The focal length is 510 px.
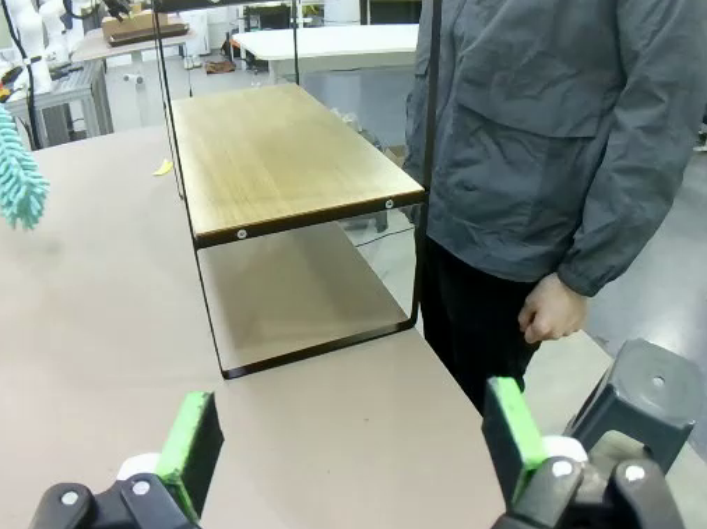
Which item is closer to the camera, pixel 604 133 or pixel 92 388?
pixel 92 388

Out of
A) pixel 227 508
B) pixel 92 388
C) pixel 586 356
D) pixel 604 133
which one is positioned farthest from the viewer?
pixel 586 356

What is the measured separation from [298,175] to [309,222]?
0.238 ft

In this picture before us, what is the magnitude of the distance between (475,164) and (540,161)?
90 mm

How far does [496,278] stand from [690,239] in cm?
213.6

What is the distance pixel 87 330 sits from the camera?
0.51m

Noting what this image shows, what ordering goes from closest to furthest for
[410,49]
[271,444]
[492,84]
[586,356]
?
[271,444]
[492,84]
[586,356]
[410,49]

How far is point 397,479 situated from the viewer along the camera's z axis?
38.1 centimetres

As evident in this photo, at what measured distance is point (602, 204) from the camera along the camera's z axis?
517mm

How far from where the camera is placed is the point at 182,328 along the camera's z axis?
52.1 cm

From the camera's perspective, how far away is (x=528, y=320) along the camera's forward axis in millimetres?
665

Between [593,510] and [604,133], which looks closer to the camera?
[593,510]

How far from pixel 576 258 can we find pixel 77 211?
0.74 metres

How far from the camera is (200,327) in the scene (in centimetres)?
52.4

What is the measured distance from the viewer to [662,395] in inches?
37.44

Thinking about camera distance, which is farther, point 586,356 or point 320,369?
point 586,356

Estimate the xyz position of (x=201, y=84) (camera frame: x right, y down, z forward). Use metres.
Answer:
(-1.440, -1.722, 4.455)

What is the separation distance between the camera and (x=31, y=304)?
21.33 inches

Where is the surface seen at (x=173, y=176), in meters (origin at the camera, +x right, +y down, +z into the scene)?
(-0.314, -0.154, 0.835)

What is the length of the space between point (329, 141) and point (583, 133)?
11.41 inches

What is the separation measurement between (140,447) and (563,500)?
399 mm

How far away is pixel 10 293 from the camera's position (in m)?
0.56

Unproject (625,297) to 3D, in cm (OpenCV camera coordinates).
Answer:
(111.8, 14.2, 186.5)
